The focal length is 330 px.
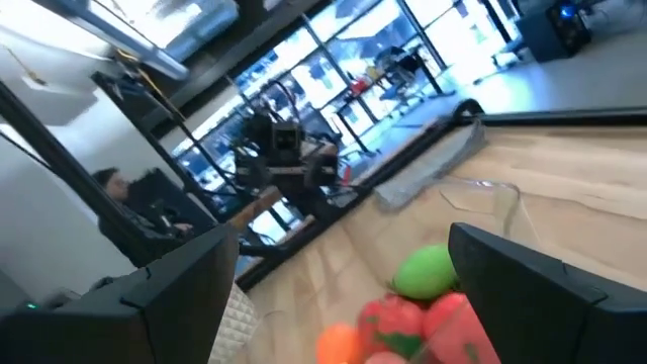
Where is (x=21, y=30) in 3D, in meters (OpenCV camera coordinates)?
(-2.087, -1.041, 2.276)

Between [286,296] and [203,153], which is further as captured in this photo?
[203,153]

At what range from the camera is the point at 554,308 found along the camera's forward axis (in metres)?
0.068

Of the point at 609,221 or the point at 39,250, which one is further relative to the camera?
the point at 39,250

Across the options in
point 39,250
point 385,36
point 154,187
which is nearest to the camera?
point 154,187

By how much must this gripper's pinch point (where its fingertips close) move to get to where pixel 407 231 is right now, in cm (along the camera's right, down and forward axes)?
(12.5, 6.0, 40.9)

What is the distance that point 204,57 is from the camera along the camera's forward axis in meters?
3.497

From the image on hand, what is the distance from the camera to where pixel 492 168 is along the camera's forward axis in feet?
1.665

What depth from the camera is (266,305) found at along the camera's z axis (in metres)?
0.624

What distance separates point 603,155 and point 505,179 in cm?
11.2

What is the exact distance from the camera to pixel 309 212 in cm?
76.6

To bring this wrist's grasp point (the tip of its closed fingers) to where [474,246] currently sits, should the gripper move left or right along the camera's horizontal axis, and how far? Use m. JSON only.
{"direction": "right", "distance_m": 0.033}

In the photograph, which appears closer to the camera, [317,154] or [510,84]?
[317,154]

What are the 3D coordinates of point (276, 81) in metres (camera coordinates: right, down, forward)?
(-0.497, -1.088, 3.616)

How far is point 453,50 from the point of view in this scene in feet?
12.419

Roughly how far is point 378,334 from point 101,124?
2.974 meters

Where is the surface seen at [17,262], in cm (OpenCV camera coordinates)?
(-213.4, 57.4, 229.2)

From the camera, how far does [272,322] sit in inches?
21.86

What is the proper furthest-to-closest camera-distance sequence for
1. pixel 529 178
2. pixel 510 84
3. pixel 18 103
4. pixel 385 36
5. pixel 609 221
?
pixel 385 36 > pixel 510 84 > pixel 18 103 > pixel 529 178 > pixel 609 221

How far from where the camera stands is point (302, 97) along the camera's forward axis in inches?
144.56

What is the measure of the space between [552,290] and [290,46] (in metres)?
3.864

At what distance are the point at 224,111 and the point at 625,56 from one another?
3.432 m

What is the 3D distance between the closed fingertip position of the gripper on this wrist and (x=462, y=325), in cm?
18.2

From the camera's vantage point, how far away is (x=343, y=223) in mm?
722

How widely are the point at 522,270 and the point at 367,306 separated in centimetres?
28.0

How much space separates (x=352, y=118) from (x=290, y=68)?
2.878ft

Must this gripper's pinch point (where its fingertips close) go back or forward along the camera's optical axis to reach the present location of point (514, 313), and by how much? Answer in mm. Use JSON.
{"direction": "back", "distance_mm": 30}
